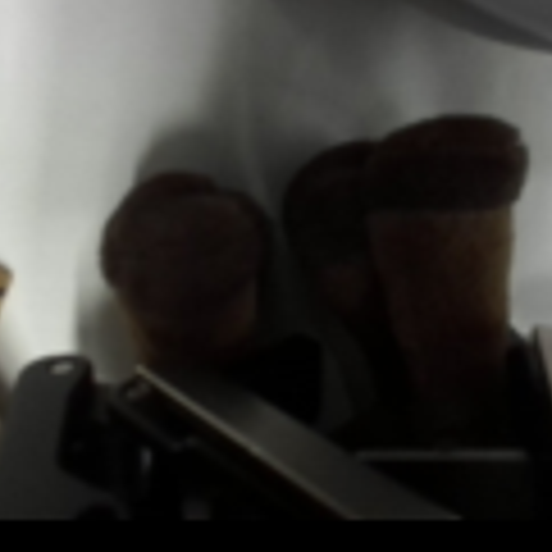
When the spot at pixel (294, 317) and the spot at pixel (367, 276) are compared by distance to the camera, the closer is the spot at pixel (367, 276).
The camera is separated from the spot at pixel (417, 298) by 0.117 metres.
The straight-line distance between the spot at pixel (490, 148) and the deer at (412, 257) is 0.027 metres.
The camera sees the deer at (412, 257) at a depth of 0.116 metres.
The distance between the lens and the spot at pixel (435, 348) is 0.118 metres.
